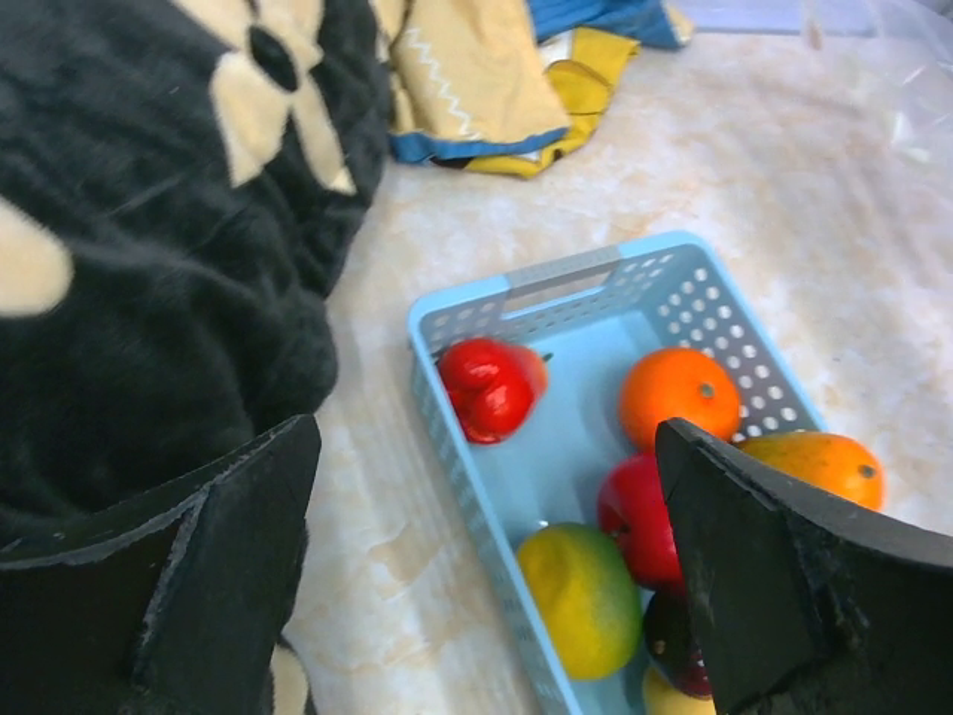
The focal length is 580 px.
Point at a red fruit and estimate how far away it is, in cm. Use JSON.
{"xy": [630, 507], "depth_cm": 31.2}
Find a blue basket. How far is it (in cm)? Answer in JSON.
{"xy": [597, 309], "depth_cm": 41.0}
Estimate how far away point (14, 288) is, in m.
0.166
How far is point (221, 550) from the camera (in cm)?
9.7
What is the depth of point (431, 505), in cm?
35.2
